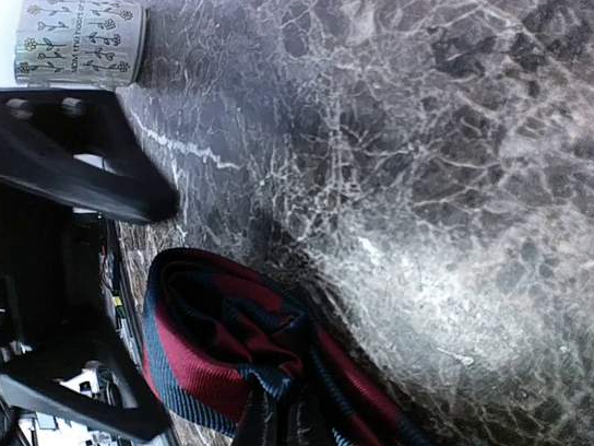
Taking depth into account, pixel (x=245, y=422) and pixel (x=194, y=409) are 1 inch apart.
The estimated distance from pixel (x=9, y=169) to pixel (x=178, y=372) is 3 inches.
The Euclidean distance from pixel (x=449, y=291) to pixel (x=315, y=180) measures 2 inches.
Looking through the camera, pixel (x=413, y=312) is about 3 inches away.
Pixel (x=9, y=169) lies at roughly 3 inches from the camera.
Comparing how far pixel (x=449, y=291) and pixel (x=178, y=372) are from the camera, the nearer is pixel (x=449, y=291).
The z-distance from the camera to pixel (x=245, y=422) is 3 inches.
